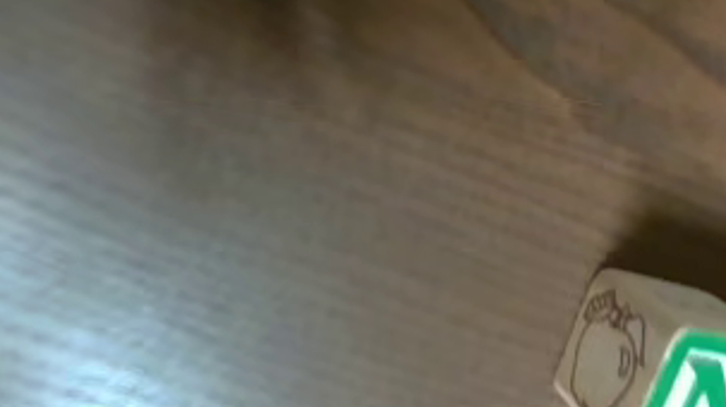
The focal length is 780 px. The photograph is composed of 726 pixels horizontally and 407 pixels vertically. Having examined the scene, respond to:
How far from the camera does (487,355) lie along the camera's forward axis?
0.562 feet

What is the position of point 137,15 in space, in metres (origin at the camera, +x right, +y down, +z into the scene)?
(-0.040, -0.033, 0.136)

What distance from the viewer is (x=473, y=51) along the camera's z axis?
0.497 feet

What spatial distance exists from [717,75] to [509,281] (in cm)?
5.9

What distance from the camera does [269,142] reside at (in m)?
0.147

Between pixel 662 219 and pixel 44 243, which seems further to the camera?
pixel 662 219

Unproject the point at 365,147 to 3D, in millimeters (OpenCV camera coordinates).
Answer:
(0, -11, 152)

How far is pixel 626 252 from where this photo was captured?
0.172 meters

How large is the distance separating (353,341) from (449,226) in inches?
1.23

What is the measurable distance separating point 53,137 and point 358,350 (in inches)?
2.94

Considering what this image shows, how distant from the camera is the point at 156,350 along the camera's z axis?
0.154 metres

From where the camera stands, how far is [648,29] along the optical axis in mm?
158

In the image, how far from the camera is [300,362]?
0.532 feet

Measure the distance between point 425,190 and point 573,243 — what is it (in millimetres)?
36

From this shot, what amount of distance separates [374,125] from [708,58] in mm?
70

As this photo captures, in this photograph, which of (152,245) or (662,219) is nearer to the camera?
(152,245)

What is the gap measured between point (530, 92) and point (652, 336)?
52mm

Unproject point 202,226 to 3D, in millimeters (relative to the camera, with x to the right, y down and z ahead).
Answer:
(-31, 4, 149)

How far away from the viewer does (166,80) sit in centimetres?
14.0

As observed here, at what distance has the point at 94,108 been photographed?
0.138 meters
